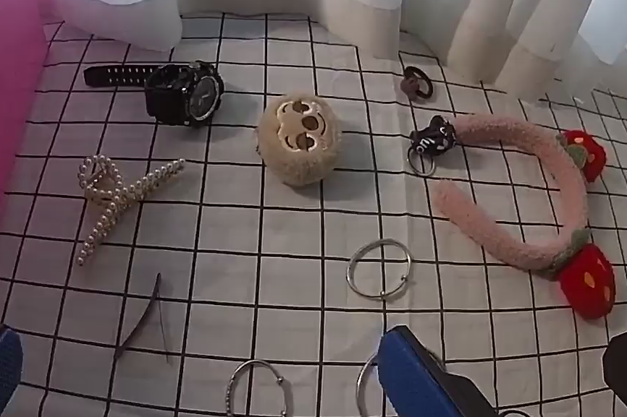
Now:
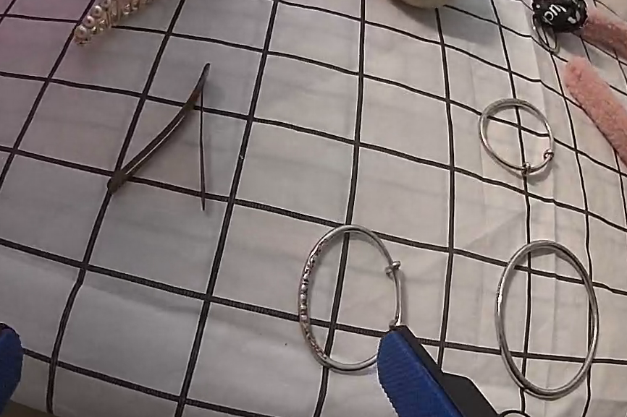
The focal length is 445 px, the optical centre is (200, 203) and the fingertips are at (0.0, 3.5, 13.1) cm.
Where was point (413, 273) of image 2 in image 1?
[295, 380]
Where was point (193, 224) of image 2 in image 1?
[163, 371]
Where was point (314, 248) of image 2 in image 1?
[232, 376]
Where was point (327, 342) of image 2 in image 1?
out of view
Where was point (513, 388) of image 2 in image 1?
out of view
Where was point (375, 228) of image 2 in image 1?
[269, 358]
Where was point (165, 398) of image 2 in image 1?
out of view
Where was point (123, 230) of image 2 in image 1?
[126, 379]
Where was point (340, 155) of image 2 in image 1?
[246, 315]
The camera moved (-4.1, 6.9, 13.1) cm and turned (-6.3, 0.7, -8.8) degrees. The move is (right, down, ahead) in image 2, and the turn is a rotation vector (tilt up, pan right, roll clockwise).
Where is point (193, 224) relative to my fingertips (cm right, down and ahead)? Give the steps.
Match in image 1: (163, 371)
Lens distortion: too large to triangulate
Depth by eye ~ 16.8 cm
Right of the camera = (x - centre x) * depth / focal length = (193 - 200) * 16.8 / 445 = -0.3 cm
Down from the camera = (y - centre y) * depth / focal length = (224 - 203) * 16.8 / 445 = 0.8 cm
From the fingertips = (right, down, depth) - fingertips = (-0.3, 0.8, 16.8) - (0.0, 3.5, 13.1) = (-0.3, -2.7, 3.7) cm
If I closed now, would that point be between the fingertips? no
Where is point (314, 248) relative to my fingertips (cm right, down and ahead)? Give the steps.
Match in image 1: (232, 376)
Lens distortion: small
With the camera's turn undone = (232, 376) rotated by (6.3, -0.7, 8.8) degrees = (203, 324)
Disparity in x = 203 - 314 = -111 px
Pixels from centre = 203 - 200 = 3 px
Depth = (focal length * move right - pixels from centre * move ahead) / disparity = (445 * (-4.1) - 3 * 13.1) / (-111) = (-1824.5 - 39.3) / (-111) = -1863.8 / (-111) = 16.8 cm
Right of the camera = (x - centre x) * depth / focal length = (314 - 200) * 16.8 / 445 = 4.3 cm
Down from the camera = (y - centre y) * depth / focal length = (248 - 203) * 16.8 / 445 = 1.7 cm
From the fingertips = (right, down, depth) - fingertips = (4.3, 1.7, 16.8) - (0.0, 3.5, 13.1) = (4.3, -1.8, 3.7) cm
If I closed now, would that point be between the fingertips? no
